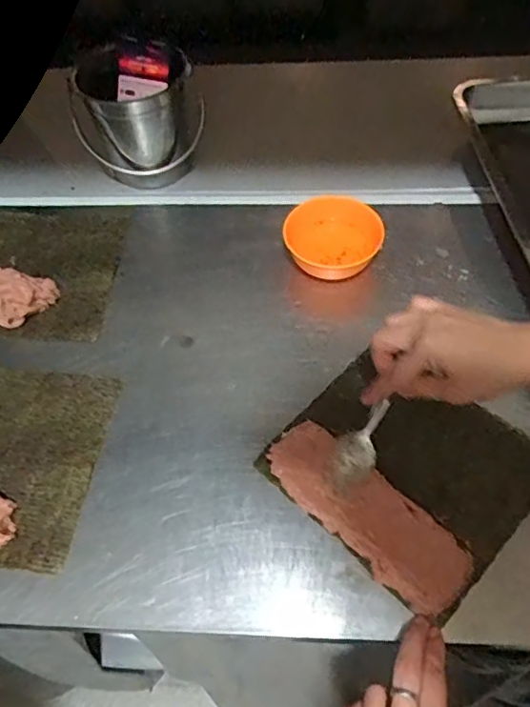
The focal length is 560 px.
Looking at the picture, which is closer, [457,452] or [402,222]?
[457,452]

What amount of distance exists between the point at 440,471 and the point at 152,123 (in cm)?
51.0

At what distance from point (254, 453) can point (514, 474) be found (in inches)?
9.00

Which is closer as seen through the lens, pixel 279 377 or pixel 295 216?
pixel 279 377

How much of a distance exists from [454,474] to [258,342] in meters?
0.227

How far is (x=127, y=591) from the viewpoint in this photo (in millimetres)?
441

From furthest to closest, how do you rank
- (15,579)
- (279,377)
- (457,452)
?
(279,377), (457,452), (15,579)

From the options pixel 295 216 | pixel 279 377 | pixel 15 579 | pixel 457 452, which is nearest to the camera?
pixel 15 579

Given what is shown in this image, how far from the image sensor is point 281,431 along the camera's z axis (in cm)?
50.7

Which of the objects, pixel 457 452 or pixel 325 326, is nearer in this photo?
pixel 457 452

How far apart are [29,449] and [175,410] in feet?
0.453

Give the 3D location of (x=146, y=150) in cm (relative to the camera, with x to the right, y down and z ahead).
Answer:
(-14.7, -25.3, 69.0)

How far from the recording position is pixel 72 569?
45.1 cm

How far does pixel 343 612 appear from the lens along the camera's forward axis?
427 millimetres

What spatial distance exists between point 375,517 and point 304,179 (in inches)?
18.00

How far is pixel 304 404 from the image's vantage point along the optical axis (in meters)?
0.532

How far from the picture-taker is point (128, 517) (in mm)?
476

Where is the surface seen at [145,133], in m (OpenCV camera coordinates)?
(-0.145, -0.266, 0.674)

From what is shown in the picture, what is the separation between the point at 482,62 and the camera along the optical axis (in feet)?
2.922

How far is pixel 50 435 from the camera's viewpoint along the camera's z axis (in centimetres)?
52.0

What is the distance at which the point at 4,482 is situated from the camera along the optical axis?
0.496 m

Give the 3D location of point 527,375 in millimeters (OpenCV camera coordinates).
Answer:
(181, 15, 382)

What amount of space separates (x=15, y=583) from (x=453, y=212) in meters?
0.596
